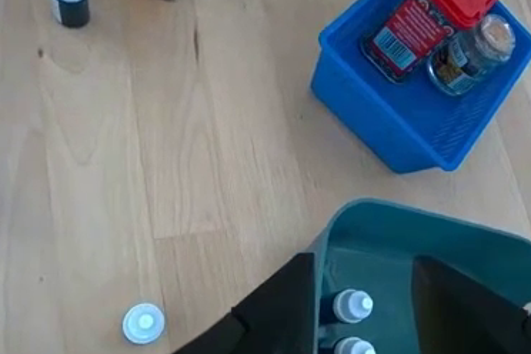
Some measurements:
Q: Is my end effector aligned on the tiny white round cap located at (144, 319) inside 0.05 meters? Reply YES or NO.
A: NO.
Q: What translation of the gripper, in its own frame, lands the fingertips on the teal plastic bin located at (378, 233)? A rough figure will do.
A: 0.02 meters to the right, 0.06 meters down, 0.16 meters forward.
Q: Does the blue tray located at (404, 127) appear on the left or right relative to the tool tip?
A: Right.
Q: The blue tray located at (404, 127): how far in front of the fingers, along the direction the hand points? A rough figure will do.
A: 0.17 meters.
